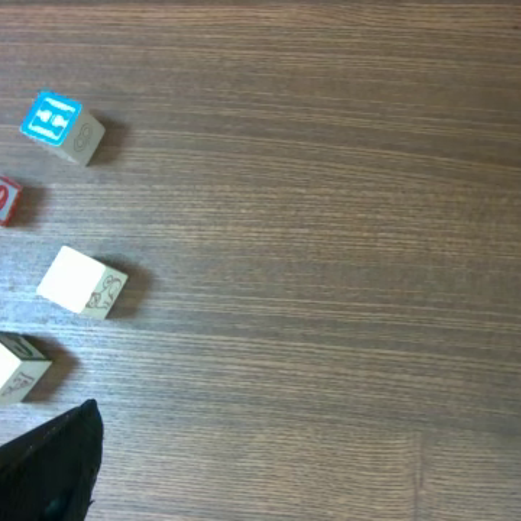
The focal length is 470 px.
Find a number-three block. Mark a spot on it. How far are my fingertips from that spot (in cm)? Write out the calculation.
Where the fingertips would meet: pixel (327, 431), depth ≈ 9.5 cm
Number-three block: pixel (61, 125), depth ≈ 28.4 cm
Forward = object depth - fingertip depth = 28.4 - 9.5 = 18.9 cm
Right of the fingertips ≈ -16.3 cm
Down from the fingertips ≈ -11.6 cm
Straight-line distance = √(forward² + right² + down²) = √(18.9² + (-16.3)² + (-11.6)²) = 27.5 cm
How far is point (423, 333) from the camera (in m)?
0.28
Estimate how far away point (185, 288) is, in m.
0.29
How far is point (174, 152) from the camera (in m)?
0.31
